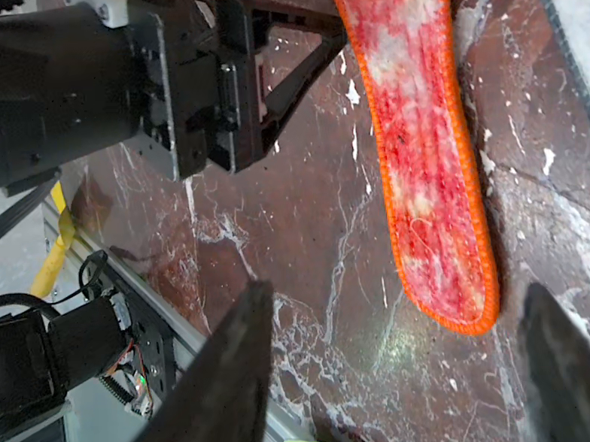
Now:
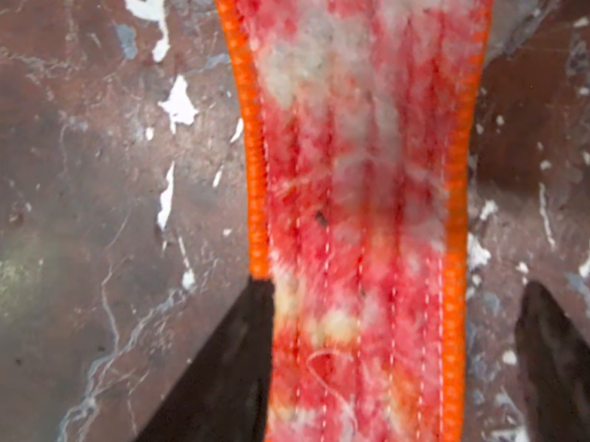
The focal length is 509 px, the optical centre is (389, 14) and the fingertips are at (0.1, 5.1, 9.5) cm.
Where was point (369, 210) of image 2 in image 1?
[421, 134]
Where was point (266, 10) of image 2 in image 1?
[367, 39]
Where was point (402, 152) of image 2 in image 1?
[429, 99]
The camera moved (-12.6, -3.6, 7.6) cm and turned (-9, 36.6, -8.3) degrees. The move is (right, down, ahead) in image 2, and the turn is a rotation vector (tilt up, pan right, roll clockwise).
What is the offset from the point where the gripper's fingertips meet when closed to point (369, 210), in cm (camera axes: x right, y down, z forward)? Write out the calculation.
Same point in image 1: (421, 134)
Lens distortion: small
With the camera's turn undone = (421, 134) rotated by (9, -36.6, 8.3) degrees = (47, 41)
Parallax in x = 47 - 369 = -322 px
Pixels from centre = 47 - 389 = -342 px
Depth = (focal length * move right - pixels from centre * move ahead) / parallax = (509 * (-12.6) - (-342) * 7.6) / (-322) = (-6413.4 - (-2599.2)) / (-322) = -3814.2 / (-322) = 11.8 cm
Right of the camera: about -0.5 cm
Down from the camera: about 4.3 cm
From the fingertips = (right, down, depth) - fingertips = (-0.5, 4.3, 11.8) - (0.1, 5.1, 9.5) = (-0.6, -0.8, 2.3) cm
Between the fingers? no
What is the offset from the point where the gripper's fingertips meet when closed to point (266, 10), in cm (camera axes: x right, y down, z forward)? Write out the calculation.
Same point in image 1: (367, 39)
Lens distortion: small
With the camera's turn undone = (367, 39) rotated by (9, -36.6, 8.3) degrees = (-23, -82)
Parallax in x = -23 - 266 = -289 px
Pixels from centre = -23 - 389 = -412 px
Depth = (focal length * move right - pixels from centre * move ahead) / parallax = (509 * (-12.6) - (-412) * 7.6) / (-289) = (-6413.4 - (-3131.2)) / (-289) = -3282.2 / (-289) = 11.4 cm
Right of the camera = (x - centre x) * depth / focal length = (266 - 389) * 11.4 / 509 = -2.8 cm
Down from the camera = (y - centre y) * depth / focal length = (10 - 14) * 11.4 / 509 = -0.1 cm
From the fingertips = (right, down, depth) - fingertips = (-2.8, -0.1, 11.4) - (0.1, 5.1, 9.5) = (-2.9, -5.2, 1.9) cm
Between the fingers? no
